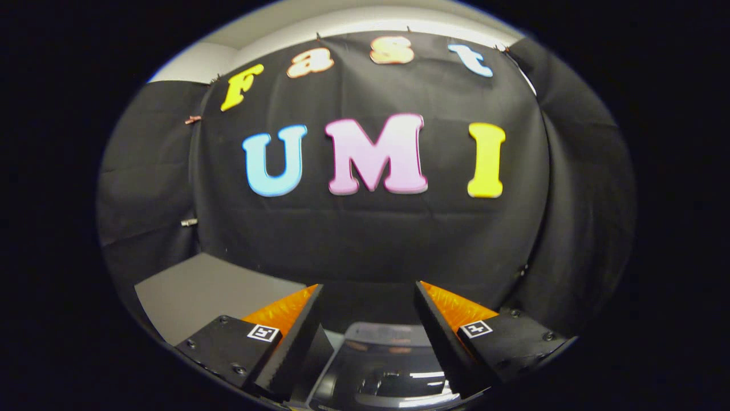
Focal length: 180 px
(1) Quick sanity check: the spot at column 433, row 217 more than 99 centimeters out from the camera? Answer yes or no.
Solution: No.
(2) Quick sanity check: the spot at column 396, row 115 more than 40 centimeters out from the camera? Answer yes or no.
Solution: Yes.
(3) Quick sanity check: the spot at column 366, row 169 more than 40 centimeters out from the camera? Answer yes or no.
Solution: Yes.
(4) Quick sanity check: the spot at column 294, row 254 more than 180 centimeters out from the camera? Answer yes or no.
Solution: No.
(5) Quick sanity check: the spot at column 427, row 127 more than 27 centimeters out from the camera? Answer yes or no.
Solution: Yes.
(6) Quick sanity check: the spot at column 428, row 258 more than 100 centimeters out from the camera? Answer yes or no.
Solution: No.
